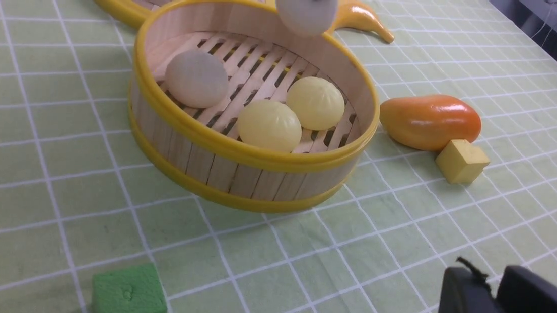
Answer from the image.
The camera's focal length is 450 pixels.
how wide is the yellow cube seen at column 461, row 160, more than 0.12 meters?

No

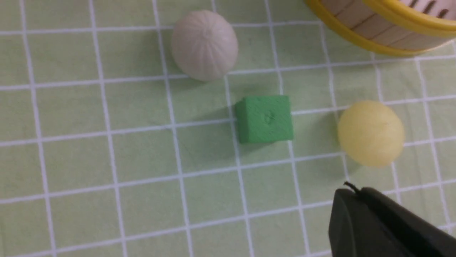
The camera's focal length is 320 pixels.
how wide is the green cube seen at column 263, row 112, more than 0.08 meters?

No

